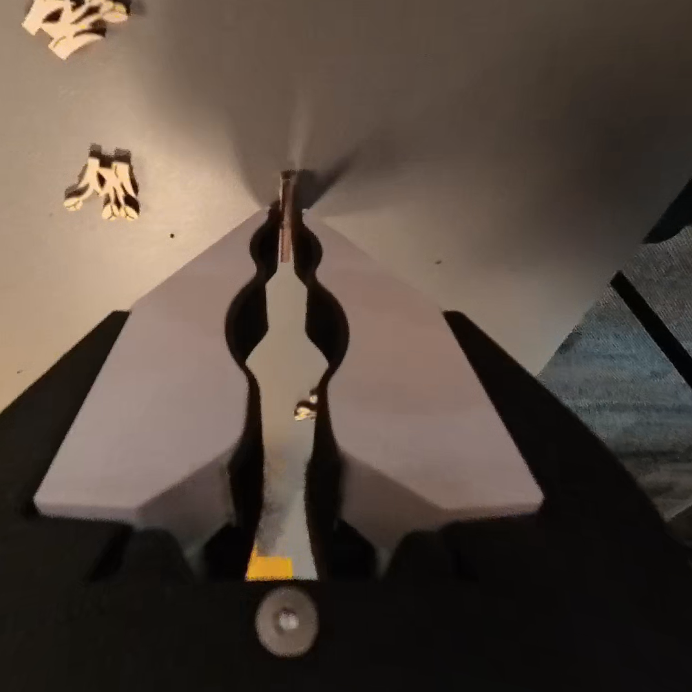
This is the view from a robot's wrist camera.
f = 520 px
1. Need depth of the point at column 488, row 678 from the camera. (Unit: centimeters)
5.4cm
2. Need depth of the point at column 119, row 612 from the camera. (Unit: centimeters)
5.3cm
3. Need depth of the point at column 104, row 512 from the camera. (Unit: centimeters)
6.5cm
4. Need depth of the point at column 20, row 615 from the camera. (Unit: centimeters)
5.5cm
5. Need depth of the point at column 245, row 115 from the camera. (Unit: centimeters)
12.2cm
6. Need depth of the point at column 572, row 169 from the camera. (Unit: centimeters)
15.5cm
